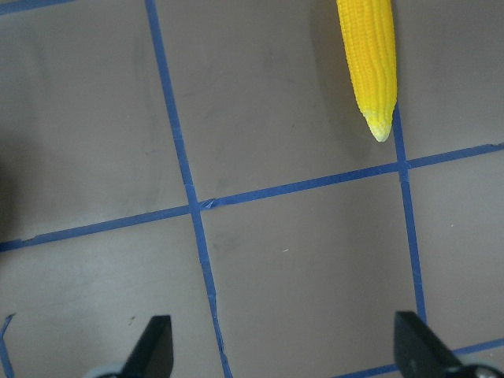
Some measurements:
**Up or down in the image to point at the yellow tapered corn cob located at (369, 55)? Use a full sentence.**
In this camera frame, the fingers aim at the yellow tapered corn cob located at (369, 55) once they move up.

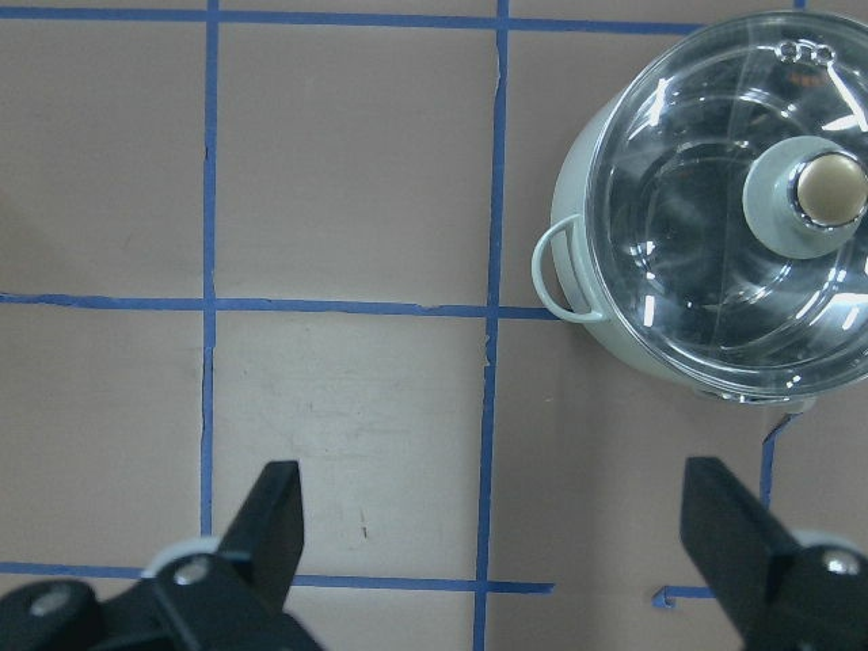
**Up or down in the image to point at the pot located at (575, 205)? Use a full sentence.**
In this camera frame, the fingers aim at the pot located at (575, 205) once they move up.

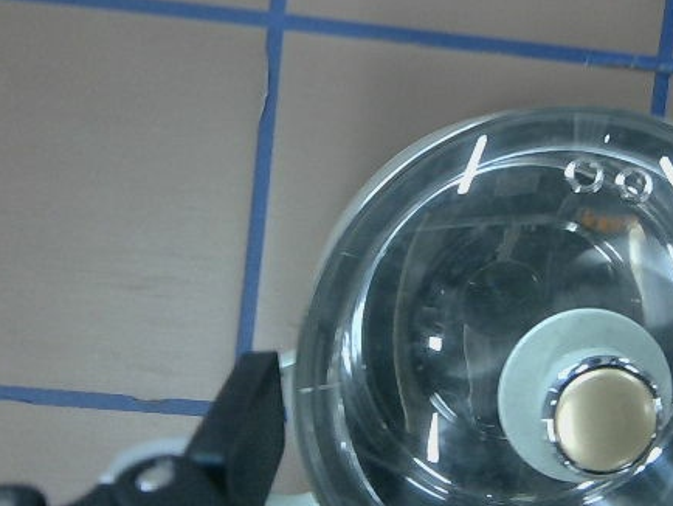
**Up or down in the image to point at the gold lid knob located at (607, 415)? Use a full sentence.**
In this camera frame, the fingers aim at the gold lid knob located at (607, 415) once they move down.

